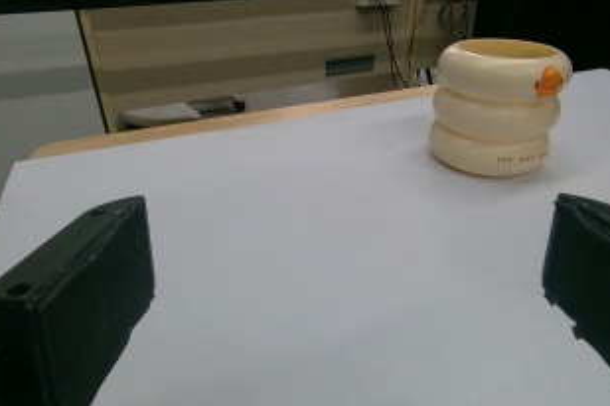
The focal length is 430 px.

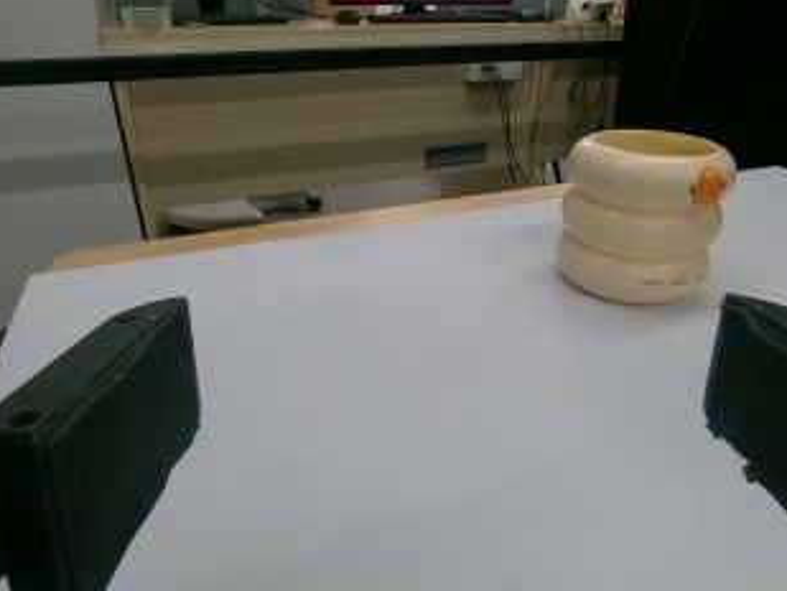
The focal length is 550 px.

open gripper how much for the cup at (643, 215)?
Approx. 9.9 cm

